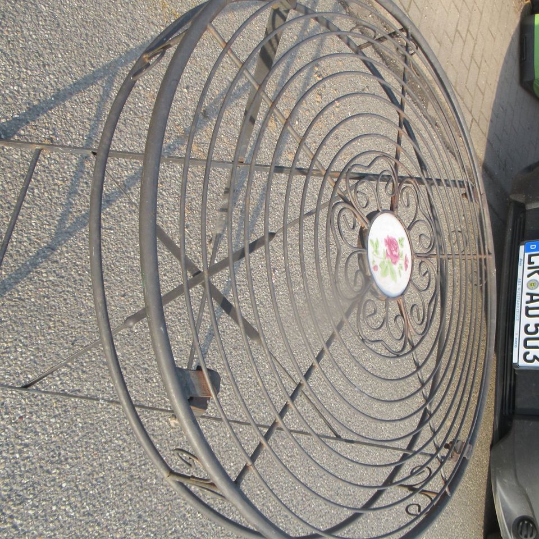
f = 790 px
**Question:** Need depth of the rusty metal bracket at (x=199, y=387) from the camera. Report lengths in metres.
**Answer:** Estimated at 1.17 m.

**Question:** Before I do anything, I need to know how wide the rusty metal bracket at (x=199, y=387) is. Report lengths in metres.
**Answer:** roughly 0.06 m

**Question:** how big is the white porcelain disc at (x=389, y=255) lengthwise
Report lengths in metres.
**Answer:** Probably 0.16 m.

